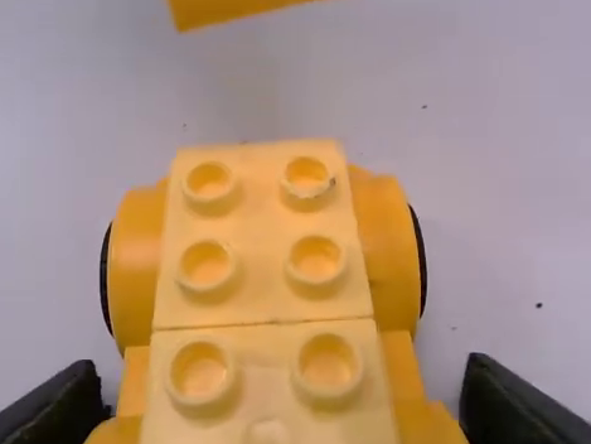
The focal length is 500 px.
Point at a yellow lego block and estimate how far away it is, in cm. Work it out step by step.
Pixel: (265, 413)
Opposite edges: (146, 412), (391, 409)
Span in the image = sqrt((391 - 146)**2 + (412 - 409)**2) = 245 px
Physical span ~ 3.2 cm
Depth = focal length * physical span / span in the image = 500 * 3.2 / 245 = 6.5 cm
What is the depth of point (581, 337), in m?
0.11
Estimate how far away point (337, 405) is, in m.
0.06
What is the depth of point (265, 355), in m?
0.07
